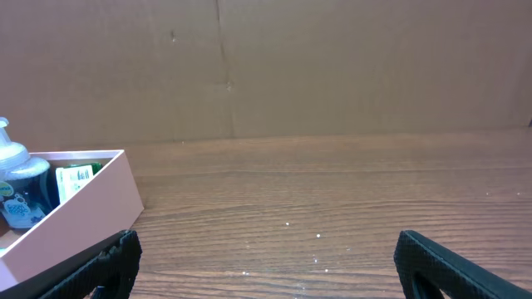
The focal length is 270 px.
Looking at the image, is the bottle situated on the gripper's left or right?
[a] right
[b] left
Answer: b
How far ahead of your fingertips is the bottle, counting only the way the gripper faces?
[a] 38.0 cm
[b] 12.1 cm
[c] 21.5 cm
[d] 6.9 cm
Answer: c
